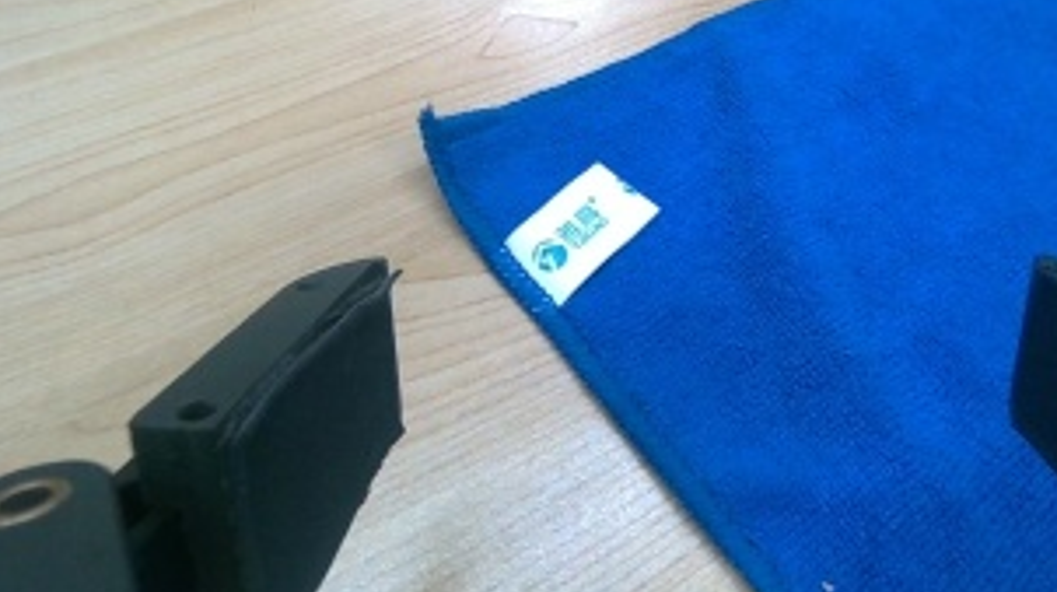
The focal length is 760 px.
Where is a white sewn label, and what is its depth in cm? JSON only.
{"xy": [600, 211], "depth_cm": 18.4}
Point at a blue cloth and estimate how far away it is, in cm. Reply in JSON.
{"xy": [1037, 85], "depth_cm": 23.0}
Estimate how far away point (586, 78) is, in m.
0.209
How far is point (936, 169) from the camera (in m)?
0.205
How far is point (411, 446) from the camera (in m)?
0.149
